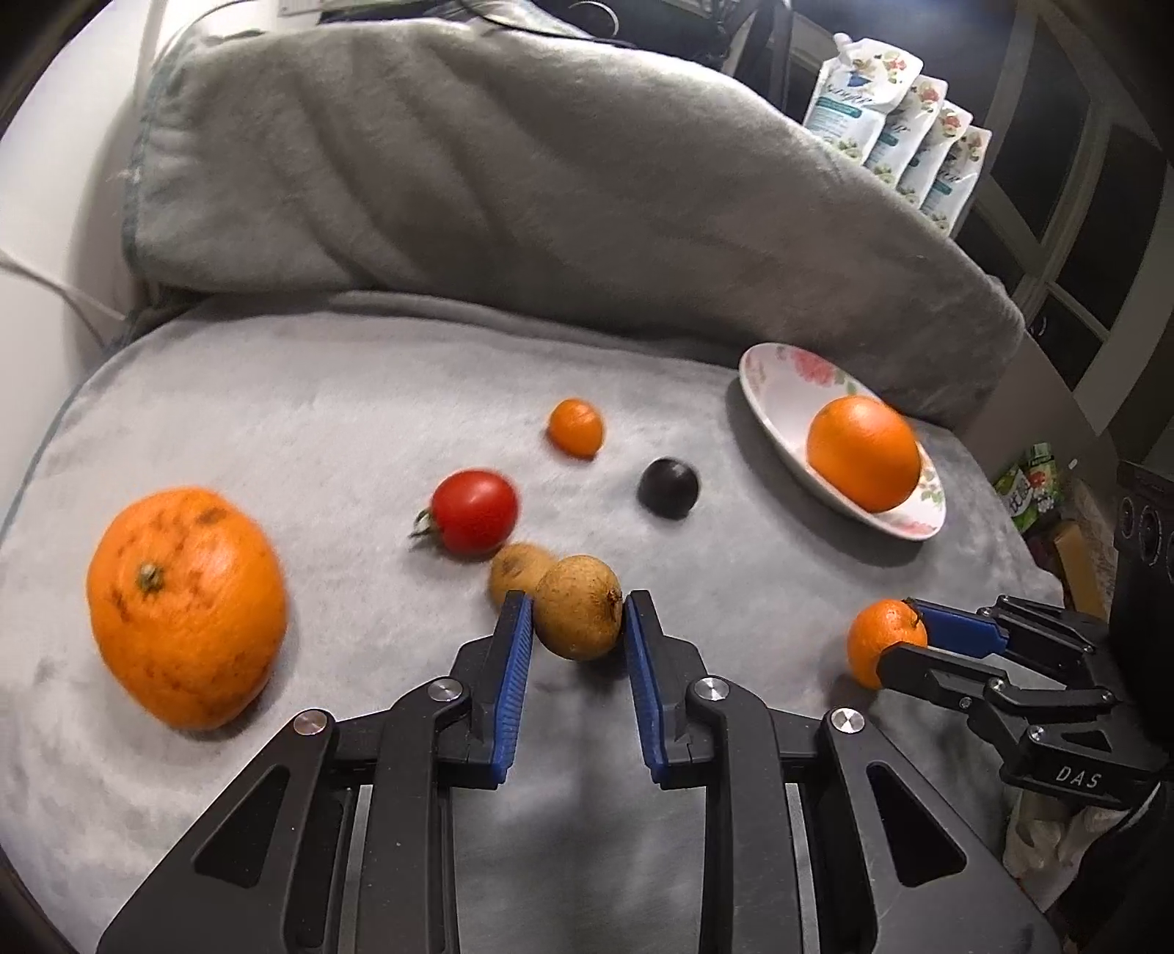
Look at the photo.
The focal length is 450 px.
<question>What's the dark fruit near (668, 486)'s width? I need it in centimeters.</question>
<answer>approximately 2.8 centimeters</answer>
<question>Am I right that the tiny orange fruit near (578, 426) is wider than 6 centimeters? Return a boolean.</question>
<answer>false</answer>
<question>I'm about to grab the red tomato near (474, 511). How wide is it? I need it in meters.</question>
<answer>approximately 0.032 meters</answer>
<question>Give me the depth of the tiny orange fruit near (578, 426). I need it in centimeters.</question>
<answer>approximately 20.8 centimeters</answer>
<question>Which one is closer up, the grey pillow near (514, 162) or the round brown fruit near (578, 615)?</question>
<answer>the round brown fruit</answer>
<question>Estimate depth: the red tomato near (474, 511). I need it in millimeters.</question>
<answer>approximately 153 millimeters</answer>
